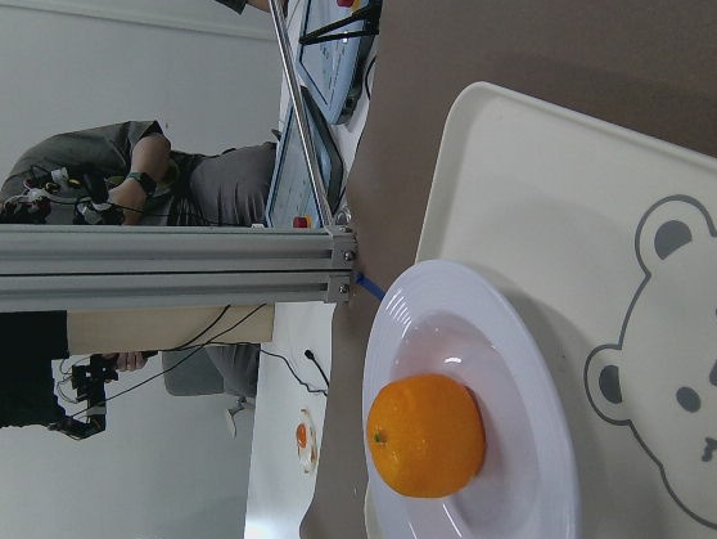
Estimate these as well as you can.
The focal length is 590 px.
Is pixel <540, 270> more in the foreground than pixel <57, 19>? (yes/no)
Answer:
Yes
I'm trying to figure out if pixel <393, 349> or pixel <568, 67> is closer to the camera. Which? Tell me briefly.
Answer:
Pixel <568, 67> is nearer the lens.
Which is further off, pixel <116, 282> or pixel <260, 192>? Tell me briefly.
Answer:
pixel <260, 192>
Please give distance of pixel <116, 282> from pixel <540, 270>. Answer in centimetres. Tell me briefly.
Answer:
approx 32.1 cm
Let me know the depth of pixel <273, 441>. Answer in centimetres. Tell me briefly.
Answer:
It's roughly 127.3 cm from the lens.
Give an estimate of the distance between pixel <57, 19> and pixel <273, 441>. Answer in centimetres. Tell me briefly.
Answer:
Just about 178.8 cm.
